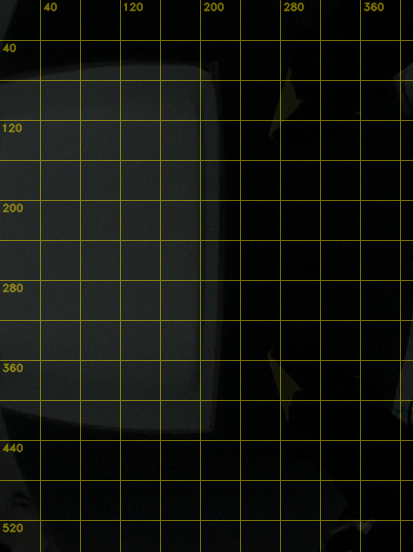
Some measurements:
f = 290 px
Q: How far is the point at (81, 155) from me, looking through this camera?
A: 31.8 cm
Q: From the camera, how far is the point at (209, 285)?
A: 31.8 cm
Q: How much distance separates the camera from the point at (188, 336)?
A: 36.4 cm
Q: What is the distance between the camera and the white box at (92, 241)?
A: 33.4 cm
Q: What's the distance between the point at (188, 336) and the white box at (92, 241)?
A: 16.9 cm
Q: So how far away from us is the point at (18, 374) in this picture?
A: 33.0 cm
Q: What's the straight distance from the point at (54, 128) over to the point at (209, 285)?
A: 28.8 cm
